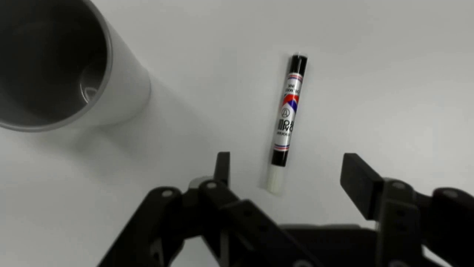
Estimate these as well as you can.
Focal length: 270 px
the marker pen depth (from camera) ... 0.281m
